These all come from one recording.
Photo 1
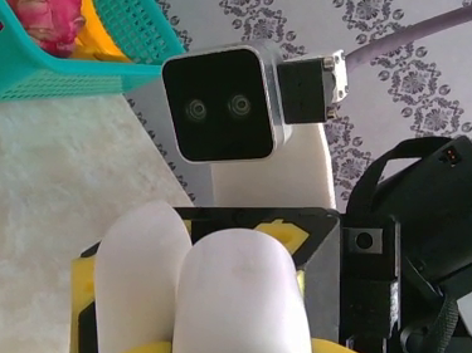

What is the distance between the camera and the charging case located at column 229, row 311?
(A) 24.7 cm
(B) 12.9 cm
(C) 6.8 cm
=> (C) 6.8 cm
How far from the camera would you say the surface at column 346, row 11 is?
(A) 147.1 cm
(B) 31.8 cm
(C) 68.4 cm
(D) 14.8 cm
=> (C) 68.4 cm
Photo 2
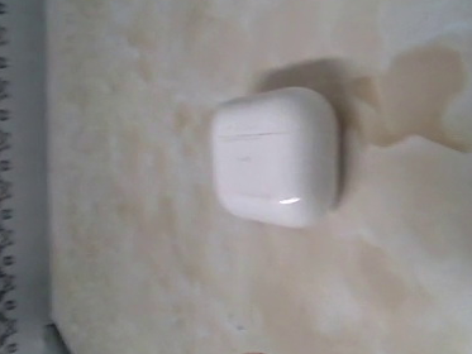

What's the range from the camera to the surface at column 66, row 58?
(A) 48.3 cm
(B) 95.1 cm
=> (A) 48.3 cm
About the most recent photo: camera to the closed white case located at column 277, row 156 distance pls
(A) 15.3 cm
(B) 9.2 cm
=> (A) 15.3 cm
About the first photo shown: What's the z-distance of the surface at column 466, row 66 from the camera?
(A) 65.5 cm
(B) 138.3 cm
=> (A) 65.5 cm
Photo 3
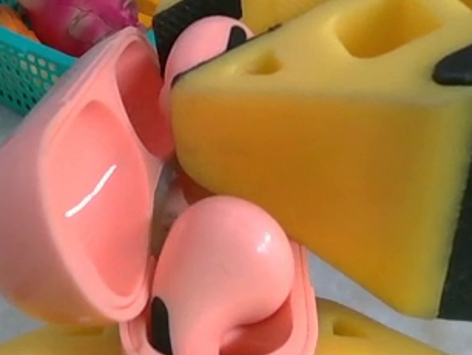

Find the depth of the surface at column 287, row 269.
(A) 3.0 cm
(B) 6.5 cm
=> (B) 6.5 cm
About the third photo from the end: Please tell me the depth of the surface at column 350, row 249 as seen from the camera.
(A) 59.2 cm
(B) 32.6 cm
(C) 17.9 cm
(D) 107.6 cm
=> (C) 17.9 cm
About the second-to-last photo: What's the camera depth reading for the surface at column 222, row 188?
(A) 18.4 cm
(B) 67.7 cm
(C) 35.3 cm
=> (A) 18.4 cm
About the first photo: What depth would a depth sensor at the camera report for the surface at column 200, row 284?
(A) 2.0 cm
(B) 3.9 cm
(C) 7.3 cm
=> (C) 7.3 cm
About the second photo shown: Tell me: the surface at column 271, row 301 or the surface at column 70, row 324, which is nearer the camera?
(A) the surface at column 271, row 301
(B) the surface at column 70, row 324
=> (A) the surface at column 271, row 301
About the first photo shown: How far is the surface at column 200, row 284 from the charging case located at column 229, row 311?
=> 0.8 cm
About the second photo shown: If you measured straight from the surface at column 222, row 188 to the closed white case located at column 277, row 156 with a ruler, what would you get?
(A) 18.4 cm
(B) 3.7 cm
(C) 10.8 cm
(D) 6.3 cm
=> (B) 3.7 cm
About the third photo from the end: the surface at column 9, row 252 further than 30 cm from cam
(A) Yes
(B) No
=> (A) Yes
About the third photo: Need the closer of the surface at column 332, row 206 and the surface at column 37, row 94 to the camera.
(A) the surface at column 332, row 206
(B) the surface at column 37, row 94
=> (A) the surface at column 332, row 206
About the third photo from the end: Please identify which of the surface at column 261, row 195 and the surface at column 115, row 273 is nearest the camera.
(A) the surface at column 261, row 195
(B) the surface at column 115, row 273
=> (B) the surface at column 115, row 273
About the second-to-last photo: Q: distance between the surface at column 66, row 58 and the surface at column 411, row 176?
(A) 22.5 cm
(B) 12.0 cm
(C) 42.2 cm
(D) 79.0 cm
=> (C) 42.2 cm
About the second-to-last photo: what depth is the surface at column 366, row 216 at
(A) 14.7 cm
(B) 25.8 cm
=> (A) 14.7 cm
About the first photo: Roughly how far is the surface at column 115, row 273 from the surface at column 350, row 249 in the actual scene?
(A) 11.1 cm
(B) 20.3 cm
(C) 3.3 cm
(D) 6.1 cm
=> (A) 11.1 cm
